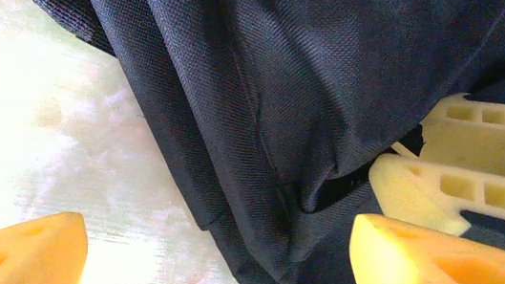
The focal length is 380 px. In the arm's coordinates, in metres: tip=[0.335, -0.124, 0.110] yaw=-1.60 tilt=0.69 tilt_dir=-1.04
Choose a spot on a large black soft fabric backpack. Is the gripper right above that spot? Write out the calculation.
Large black soft fabric backpack: pixel (288, 10)
Where the gripper would land: (102, 127)
Offset right in the picture ≈ 0.040 m
Offset up in the picture ≈ 0.050 m
Picture right, in the arm's axes = (cos(yaw), sin(yaw)) = (cos(-1.60), sin(-1.60)) = (-0.029, -1.000)
Picture up, in the arm's axes = (-sin(yaw), cos(yaw)) = (1.000, -0.029)
Move = offset right × picture right + offset up × picture up = 0.040 × (-0.029, -1.000) + 0.050 × (1.000, -0.029) = (0.049, -0.041) m
Target = tip + move = (0.335, -0.124) + (0.049, -0.041) = (0.384, -0.165) m
Distance to move = √(0.049² + (-0.041)²) = 0.064 m
Lined up (within 0.02 m)? 0.064 ≥ 0.02, so no
